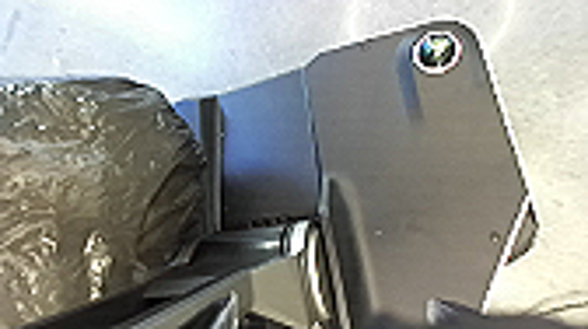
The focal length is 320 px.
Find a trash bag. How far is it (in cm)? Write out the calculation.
Position in the image: (103, 159)
Endpoints: (103, 78), (103, 295)
Apparent size = 295 - 78 = 217 px
Physical size ≈ 20.2 cm
Depth = focal length * physical size / apparent size = 320 * 20.2 / 217 = 29.8 cm
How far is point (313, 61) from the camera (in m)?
0.467
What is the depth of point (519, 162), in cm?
35.2
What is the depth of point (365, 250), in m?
0.388
